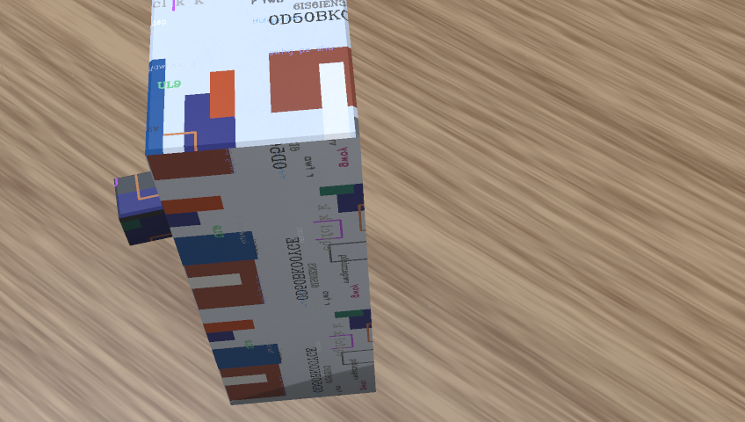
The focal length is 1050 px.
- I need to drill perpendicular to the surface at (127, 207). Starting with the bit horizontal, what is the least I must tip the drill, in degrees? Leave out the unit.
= 90
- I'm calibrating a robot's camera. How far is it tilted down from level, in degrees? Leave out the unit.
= 56
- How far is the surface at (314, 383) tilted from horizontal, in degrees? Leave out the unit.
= 90
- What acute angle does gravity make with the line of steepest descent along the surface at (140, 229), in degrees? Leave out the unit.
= 0
